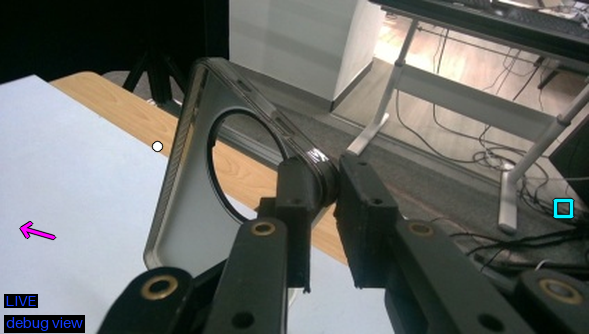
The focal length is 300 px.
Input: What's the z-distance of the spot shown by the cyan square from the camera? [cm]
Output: Close to 145.8 cm.
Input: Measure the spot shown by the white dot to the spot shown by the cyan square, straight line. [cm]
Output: It comes to 182.8 cm.
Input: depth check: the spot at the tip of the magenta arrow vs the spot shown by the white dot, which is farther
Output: It would be the spot shown by the white dot.
